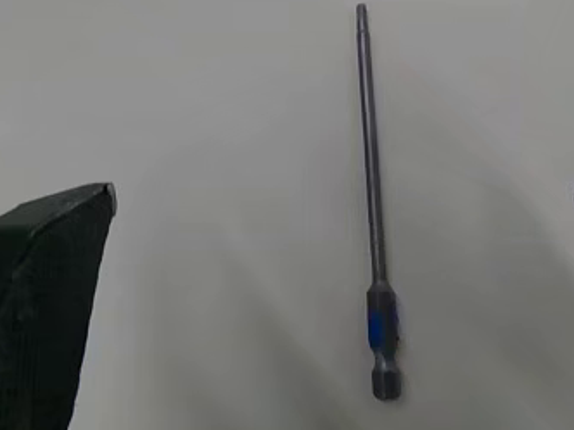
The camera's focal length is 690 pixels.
(1) Tell me the distance between the camera and pixel <312, 332>.
(a) 144 cm (b) 34 cm (c) 16 cm (d) 70 cm
Solution: (c)
(2) what is distance of pixel <14, 218> to the camera
(a) 8 cm (b) 15 cm
Solution: (a)
(3) distance from pixel <14, 218> to pixel <218, 294>?
(a) 2 cm (b) 4 cm (c) 17 cm (d) 8 cm
Solution: (d)
(4) Is pixel <218, 294> in excess of 10 cm from the lens?
(a) Yes (b) No
Solution: (a)
(5) Which is at less depth: pixel <322, 68> or pixel <68, 285>?
(a) pixel <322, 68> (b) pixel <68, 285>
Solution: (b)
(6) Camera distance of pixel <388, 301>?
(a) 5 cm (b) 16 cm (c) 9 cm
Solution: (b)
